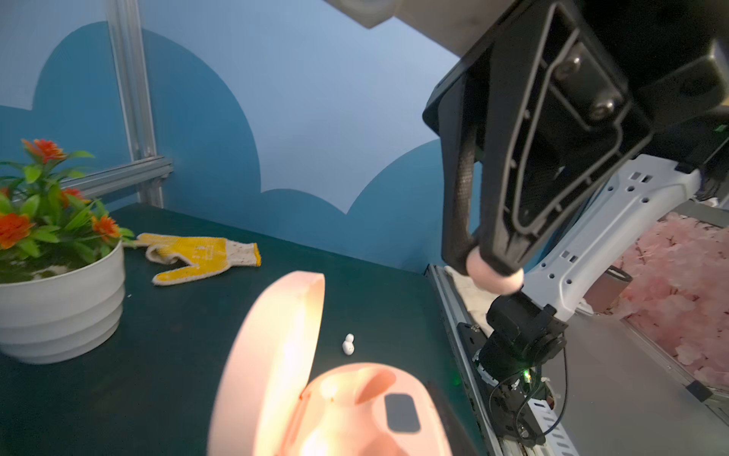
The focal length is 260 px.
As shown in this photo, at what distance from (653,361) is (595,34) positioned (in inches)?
33.09

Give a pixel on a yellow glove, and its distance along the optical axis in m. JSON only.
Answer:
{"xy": [196, 256], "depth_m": 0.460}

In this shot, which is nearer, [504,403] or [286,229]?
[504,403]

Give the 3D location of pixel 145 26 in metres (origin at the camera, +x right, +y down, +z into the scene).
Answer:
(-0.391, -0.391, 0.472)

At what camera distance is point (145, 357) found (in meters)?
0.310

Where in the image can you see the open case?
(355,407)

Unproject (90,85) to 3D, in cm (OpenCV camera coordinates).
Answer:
(-46.7, -27.6, 44.6)

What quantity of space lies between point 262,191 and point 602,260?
0.626 meters

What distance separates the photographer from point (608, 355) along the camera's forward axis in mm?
560

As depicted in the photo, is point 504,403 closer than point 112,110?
Yes

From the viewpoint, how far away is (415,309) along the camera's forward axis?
524 millimetres

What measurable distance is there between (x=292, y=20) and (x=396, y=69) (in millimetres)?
206

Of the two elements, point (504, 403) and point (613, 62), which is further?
point (504, 403)

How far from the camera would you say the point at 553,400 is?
41.6cm

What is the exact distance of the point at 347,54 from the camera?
1.608ft

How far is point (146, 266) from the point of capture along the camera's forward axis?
430mm

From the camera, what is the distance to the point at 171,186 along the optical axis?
0.609 metres

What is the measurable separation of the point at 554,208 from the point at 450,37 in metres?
0.084

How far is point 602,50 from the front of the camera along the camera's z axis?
0.082m
